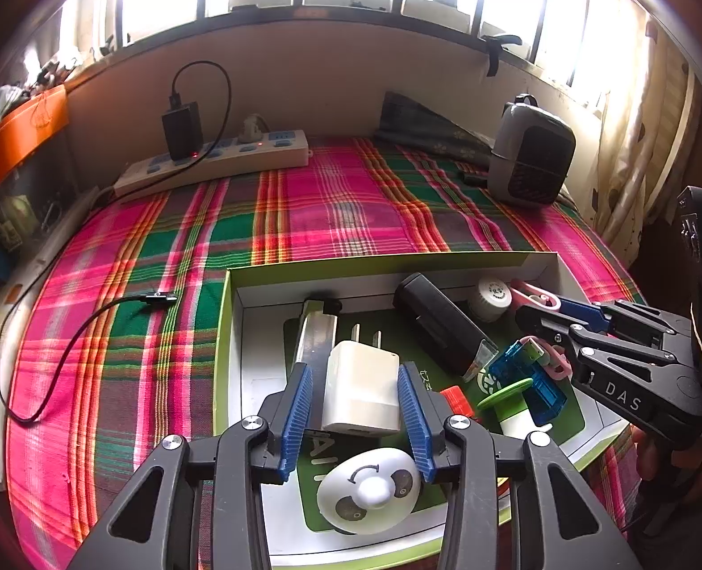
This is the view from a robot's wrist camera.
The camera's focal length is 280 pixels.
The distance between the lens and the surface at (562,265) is 0.172 metres.
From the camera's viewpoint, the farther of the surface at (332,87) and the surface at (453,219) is the surface at (332,87).
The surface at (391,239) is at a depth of 0.221 metres.
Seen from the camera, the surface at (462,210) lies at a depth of 0.269 metres.
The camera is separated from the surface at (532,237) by 0.254 metres.
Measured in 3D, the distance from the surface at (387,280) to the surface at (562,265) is 0.147 metres.
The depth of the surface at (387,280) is 0.165 metres.
